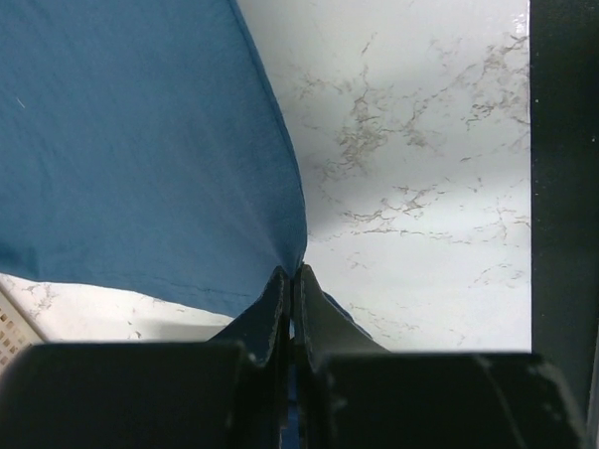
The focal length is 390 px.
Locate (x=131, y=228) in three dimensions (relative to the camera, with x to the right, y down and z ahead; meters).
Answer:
(-0.125, 0.003, 0.287)

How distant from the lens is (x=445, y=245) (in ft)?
0.717

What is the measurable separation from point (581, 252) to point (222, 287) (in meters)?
0.228

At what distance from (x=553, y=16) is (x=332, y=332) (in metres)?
0.151

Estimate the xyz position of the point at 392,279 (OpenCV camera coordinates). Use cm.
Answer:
(5.8, 3.4, 24.3)

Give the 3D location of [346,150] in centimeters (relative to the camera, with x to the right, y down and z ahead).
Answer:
(2.4, -3.9, 20.5)

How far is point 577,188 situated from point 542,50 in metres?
0.067

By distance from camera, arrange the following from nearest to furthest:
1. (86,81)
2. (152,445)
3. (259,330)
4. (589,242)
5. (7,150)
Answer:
(152,445) < (259,330) < (589,242) < (86,81) < (7,150)

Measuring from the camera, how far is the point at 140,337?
37.4 centimetres

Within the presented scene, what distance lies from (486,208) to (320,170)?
89 mm

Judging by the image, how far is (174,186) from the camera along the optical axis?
253 millimetres

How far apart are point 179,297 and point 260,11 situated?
0.225 meters

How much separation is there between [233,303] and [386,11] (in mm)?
222

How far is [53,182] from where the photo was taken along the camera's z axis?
285 mm

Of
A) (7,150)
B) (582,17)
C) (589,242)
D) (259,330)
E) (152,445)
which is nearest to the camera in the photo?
(152,445)

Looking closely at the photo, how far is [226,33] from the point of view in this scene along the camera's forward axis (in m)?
0.187

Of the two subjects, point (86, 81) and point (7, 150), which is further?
point (7, 150)

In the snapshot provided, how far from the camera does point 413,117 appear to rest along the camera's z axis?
0.185m

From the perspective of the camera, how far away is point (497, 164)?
0.185m

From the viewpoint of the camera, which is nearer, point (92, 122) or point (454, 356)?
point (454, 356)

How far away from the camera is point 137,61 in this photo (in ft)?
0.687

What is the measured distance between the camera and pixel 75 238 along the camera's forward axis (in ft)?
1.026
